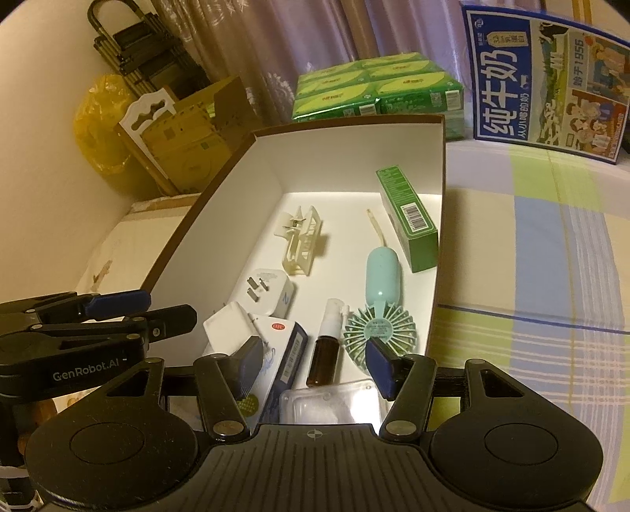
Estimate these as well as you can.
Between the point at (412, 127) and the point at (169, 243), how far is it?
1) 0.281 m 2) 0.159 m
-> 1
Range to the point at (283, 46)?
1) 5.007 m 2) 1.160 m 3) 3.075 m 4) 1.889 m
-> 2
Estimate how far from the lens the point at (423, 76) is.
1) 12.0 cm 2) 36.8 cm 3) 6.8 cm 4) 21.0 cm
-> 2
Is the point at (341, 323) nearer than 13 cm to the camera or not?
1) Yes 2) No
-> 2
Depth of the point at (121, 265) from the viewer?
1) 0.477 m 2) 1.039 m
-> 2
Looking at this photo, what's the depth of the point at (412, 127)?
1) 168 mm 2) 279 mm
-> 2
